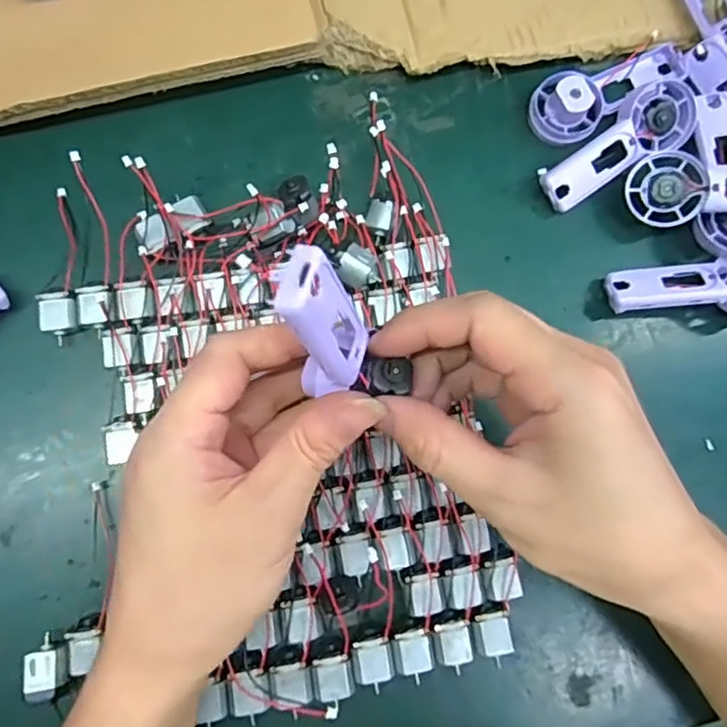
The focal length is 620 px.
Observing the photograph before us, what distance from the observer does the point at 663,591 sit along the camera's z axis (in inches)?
8.59

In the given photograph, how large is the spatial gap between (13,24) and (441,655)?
15.45 inches

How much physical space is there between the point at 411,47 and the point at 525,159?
0.093 metres

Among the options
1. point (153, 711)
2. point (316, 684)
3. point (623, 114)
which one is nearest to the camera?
point (153, 711)

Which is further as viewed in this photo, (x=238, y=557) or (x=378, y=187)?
(x=378, y=187)

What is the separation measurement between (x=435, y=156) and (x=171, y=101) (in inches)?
6.14

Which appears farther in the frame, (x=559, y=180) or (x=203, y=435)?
(x=559, y=180)

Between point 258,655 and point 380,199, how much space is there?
0.768 feet

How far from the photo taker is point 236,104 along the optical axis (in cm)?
34.8

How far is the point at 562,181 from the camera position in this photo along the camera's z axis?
0.339 meters

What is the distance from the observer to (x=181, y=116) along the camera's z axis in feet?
1.125

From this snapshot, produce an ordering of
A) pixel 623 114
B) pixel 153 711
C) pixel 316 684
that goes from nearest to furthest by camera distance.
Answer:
pixel 153 711 < pixel 316 684 < pixel 623 114

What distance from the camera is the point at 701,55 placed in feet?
1.142

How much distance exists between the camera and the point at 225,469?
22.1cm

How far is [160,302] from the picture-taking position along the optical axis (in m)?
0.314

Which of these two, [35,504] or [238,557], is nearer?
[238,557]

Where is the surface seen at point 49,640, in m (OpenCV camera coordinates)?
(-0.149, 0.129, 0.301)

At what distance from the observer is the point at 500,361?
0.212 meters

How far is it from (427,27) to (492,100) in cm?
5.7

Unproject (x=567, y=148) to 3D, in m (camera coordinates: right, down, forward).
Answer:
(0.117, -0.125, 0.352)

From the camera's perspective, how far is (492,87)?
0.361m

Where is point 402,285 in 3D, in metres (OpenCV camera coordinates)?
(0.020, -0.042, 0.325)

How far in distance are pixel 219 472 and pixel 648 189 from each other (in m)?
0.275
